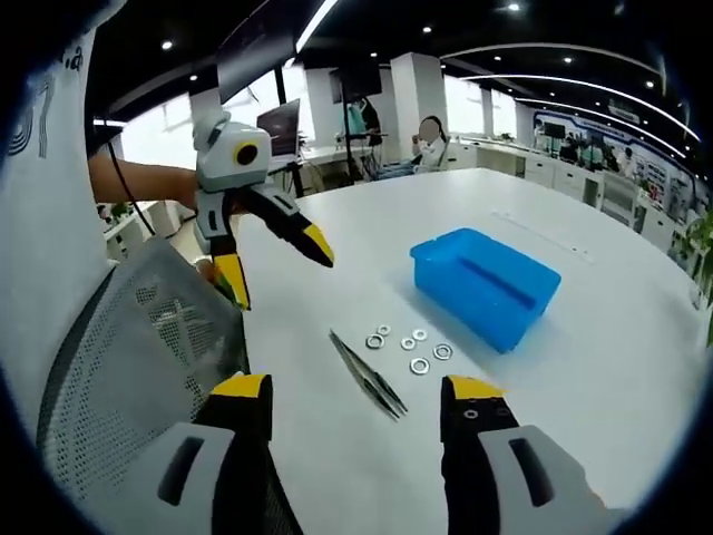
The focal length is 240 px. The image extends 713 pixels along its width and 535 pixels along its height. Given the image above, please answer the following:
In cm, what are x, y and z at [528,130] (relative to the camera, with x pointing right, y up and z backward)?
(454.6, 376.9, -419.7)

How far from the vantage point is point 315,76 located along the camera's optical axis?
3.095 m

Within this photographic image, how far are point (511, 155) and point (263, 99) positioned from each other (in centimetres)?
394.0

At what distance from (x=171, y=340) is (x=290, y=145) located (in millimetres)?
792

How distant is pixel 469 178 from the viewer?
31.99 inches

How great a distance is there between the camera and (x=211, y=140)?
167mm

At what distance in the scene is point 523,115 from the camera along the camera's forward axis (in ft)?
13.118

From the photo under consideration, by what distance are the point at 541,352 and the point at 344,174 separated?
8.663ft

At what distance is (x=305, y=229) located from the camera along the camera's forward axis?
0.773 ft

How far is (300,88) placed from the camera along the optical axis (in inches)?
125.01

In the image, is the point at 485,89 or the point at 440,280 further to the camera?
the point at 485,89

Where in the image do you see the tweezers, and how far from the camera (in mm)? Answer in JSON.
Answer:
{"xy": [368, 373], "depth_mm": 204}

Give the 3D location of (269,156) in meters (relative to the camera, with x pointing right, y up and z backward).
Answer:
(-0.090, 0.116, -0.205)

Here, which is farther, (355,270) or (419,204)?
(419,204)

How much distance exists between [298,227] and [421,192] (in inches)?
20.97

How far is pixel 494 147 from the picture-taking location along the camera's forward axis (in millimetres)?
2471

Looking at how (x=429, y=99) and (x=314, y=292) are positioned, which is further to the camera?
(x=429, y=99)

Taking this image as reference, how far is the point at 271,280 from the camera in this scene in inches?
13.79
